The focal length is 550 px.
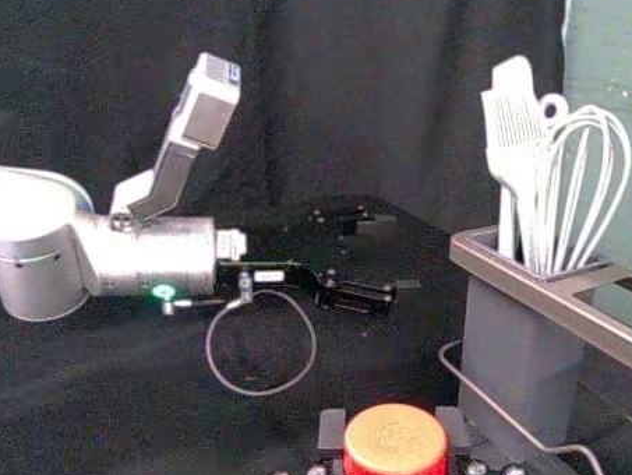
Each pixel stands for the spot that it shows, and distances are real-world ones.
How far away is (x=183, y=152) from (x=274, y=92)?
0.508 metres

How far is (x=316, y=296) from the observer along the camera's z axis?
16.37 inches

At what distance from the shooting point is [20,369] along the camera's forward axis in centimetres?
48.7

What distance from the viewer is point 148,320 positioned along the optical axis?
1.805 ft

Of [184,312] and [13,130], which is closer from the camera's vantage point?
[184,312]

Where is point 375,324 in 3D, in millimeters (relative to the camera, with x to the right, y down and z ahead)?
(59, 85, 537)

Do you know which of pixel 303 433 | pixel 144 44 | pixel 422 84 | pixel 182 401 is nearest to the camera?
pixel 303 433

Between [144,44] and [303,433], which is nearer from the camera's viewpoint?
[303,433]

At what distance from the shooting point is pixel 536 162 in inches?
10.70

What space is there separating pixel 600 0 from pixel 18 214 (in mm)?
820

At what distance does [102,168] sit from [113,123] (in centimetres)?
6.6

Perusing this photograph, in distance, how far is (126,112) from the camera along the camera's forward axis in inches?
29.90

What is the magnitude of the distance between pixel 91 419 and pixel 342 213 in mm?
250

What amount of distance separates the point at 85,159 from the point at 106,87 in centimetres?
10.6

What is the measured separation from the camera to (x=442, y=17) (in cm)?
82.2

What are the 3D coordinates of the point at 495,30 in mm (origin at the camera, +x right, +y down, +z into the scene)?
(283, -326, 836)

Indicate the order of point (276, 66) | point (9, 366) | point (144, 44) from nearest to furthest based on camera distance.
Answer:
point (9, 366)
point (144, 44)
point (276, 66)

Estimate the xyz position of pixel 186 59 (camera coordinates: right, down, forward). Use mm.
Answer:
(-173, -239, 744)

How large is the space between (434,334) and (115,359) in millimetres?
290

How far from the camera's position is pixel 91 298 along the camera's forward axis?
1.955 feet

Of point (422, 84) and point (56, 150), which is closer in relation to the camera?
point (56, 150)

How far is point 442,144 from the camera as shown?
910 mm

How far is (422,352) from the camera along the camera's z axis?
1.614ft
